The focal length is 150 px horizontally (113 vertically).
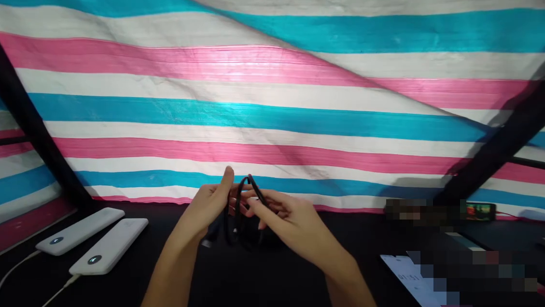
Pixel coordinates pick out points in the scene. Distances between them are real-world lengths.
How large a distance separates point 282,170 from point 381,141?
0.282m

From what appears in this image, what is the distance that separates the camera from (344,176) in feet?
1.780

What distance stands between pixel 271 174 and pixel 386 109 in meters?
0.354

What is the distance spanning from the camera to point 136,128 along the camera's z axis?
38.5 cm

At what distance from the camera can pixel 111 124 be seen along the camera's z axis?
1.218 ft

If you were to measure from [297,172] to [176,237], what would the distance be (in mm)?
388

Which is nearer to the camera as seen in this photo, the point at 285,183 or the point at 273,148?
the point at 273,148

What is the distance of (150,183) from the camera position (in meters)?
0.505

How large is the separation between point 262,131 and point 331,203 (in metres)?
0.412

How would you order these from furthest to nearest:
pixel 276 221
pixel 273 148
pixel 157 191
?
1. pixel 157 191
2. pixel 273 148
3. pixel 276 221

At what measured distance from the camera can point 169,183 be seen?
513 mm

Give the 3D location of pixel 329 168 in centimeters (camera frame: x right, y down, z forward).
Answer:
(18.4, 6.7, 53.2)

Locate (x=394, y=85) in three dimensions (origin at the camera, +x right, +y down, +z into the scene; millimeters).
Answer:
(308, -229, 453)

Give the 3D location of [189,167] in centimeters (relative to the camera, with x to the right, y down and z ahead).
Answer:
(-27.0, 5.9, 46.2)

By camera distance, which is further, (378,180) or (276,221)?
(378,180)

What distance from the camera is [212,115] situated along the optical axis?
1.276 feet

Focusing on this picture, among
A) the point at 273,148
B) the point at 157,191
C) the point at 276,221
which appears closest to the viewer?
the point at 276,221

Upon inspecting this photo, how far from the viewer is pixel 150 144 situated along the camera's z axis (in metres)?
0.416

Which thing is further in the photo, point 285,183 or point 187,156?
point 285,183

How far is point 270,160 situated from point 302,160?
0.311ft

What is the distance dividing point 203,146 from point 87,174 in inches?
20.40

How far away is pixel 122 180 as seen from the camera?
48.8 cm

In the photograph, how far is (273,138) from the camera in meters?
0.443
